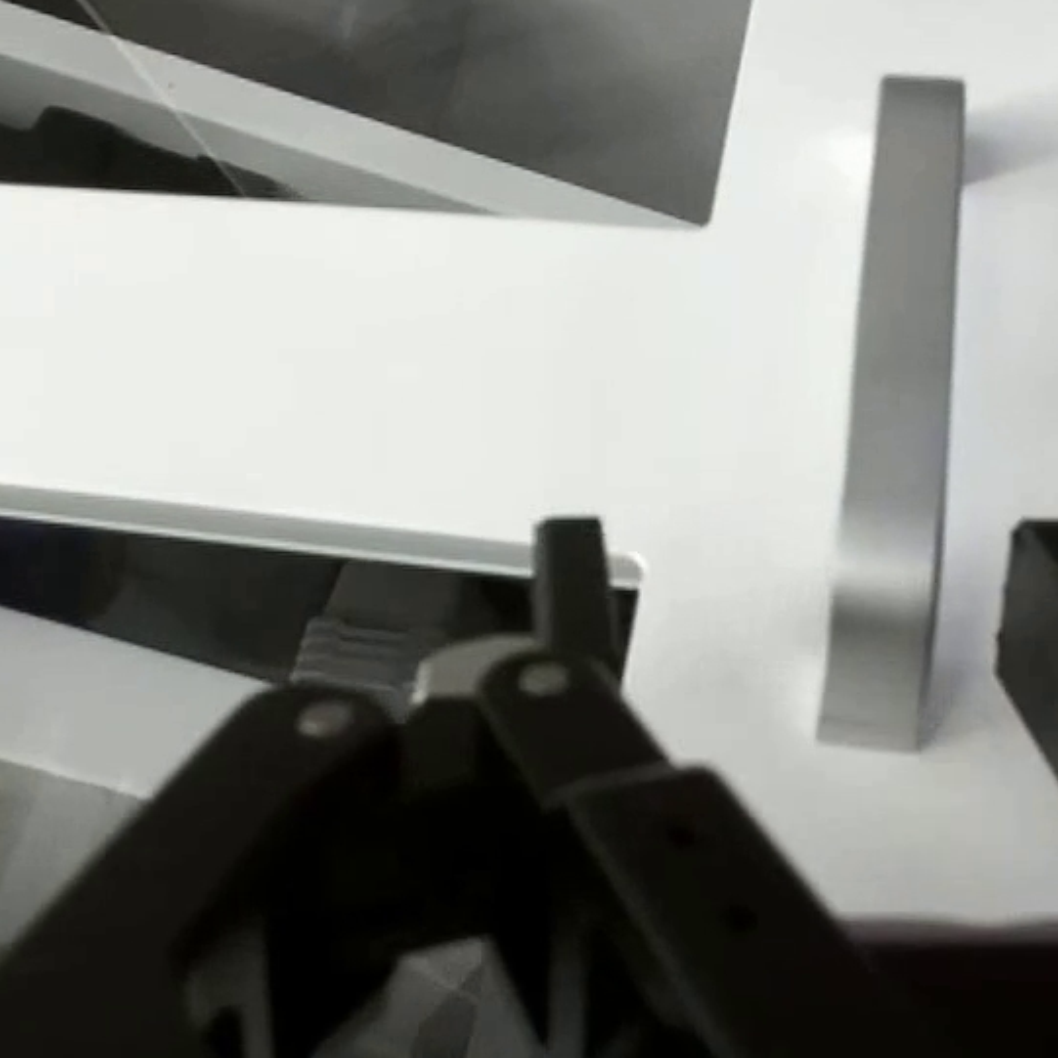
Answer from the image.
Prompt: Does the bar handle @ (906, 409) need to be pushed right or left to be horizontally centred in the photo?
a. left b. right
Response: a.

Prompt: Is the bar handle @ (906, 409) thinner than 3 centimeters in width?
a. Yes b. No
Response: a.

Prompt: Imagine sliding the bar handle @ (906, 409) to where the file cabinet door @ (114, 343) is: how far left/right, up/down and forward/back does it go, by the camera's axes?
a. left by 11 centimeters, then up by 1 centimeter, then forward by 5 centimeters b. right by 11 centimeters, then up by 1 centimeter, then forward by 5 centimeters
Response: a.

